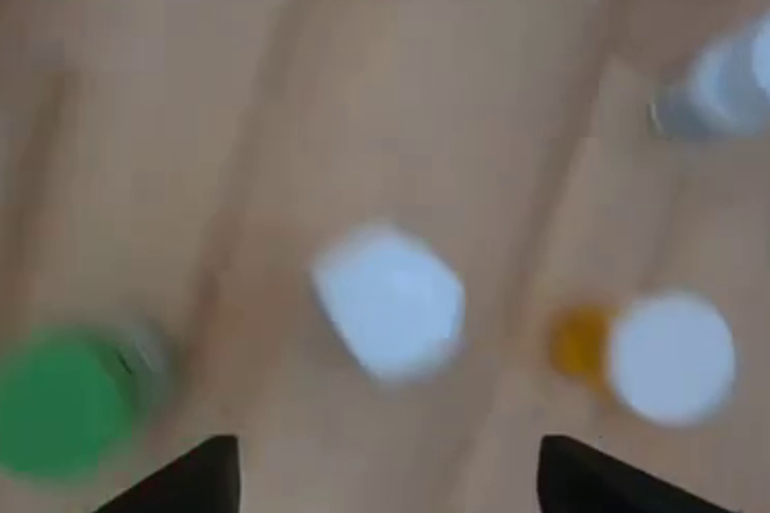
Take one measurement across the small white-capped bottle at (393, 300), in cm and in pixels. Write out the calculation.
True span ≈ 4.2 cm
Edge pixels: (340, 336), (448, 265)
Span in the image = √((448 - 340)² + (336 - 265)²) = 129 px
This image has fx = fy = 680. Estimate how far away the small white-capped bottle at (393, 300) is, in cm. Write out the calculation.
Distance from the camera = focal length × true span / span in the image = 680 × 4.2 / 129 = 22.1 cm
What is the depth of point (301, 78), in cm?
28.7
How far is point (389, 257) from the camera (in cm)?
21.6
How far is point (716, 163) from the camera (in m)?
0.308
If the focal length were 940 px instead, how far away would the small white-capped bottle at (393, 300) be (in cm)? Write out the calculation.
Distance from the camera = focal length × true span / span in the image = 940 × 4.2 / 129 = 30.6 cm
